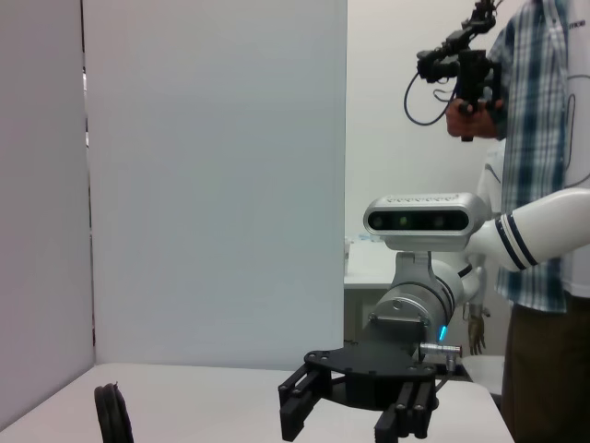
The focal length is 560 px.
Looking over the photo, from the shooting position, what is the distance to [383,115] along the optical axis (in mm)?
2724

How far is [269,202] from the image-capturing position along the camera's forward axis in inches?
33.60

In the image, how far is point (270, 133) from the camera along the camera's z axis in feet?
2.750

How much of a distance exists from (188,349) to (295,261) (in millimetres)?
227

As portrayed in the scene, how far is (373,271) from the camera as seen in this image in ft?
6.602

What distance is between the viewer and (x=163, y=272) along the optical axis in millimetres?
892

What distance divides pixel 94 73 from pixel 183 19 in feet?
0.527

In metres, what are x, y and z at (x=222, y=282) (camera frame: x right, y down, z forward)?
(-0.104, 0.093, 0.881)

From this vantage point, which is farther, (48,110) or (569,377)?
(569,377)

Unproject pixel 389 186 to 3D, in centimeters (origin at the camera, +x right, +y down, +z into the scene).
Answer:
(49.8, -18.2, 278.0)

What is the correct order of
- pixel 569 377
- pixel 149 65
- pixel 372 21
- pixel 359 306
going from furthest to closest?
1. pixel 372 21
2. pixel 359 306
3. pixel 569 377
4. pixel 149 65

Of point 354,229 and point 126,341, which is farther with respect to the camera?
point 354,229

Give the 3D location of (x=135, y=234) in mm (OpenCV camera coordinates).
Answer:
(-241, 18, 889)

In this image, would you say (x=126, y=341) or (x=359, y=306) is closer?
(x=126, y=341)

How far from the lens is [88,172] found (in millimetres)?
882

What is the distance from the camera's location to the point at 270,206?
854mm

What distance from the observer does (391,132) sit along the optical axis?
2735 mm

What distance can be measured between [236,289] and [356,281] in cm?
101.3

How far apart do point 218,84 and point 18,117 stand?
10.86 inches

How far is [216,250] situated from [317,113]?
26.2cm

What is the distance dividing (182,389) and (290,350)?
0.175m

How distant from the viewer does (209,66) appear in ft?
2.745

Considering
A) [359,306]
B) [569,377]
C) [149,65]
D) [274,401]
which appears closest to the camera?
[274,401]
